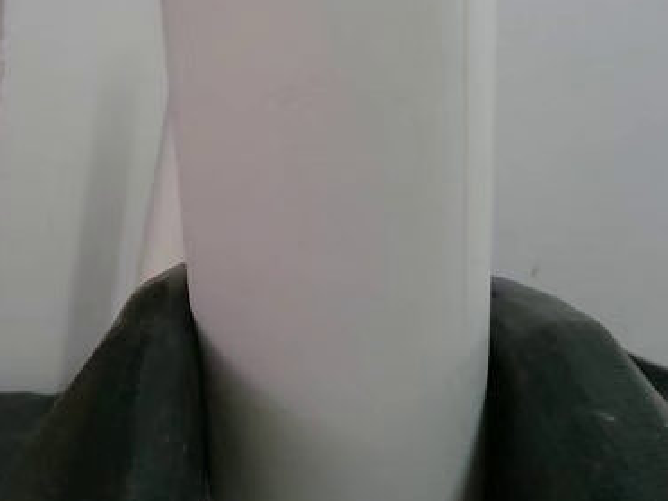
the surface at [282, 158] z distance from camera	0.066 m
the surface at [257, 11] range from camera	0.065 m
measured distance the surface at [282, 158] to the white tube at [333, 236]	0.008 m
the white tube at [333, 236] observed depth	0.066 m
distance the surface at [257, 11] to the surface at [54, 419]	0.041 m
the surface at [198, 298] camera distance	0.075 m
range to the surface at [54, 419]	0.063 m
